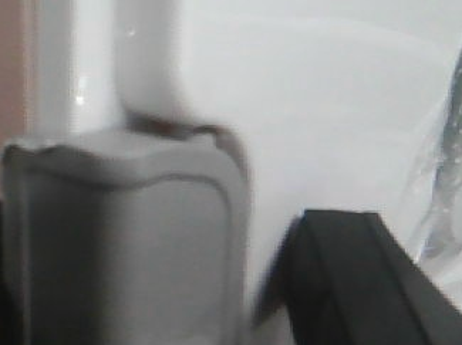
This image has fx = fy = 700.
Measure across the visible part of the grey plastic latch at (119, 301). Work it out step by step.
Physical size: about 3.3 cm
Edge pixels: (14, 296), (240, 307)
Apparent size = sqrt((240 - 14)^2 + (307 - 296)^2) = 226 px
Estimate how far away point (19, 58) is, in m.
0.095
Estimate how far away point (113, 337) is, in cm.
9.0
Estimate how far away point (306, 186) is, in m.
0.120
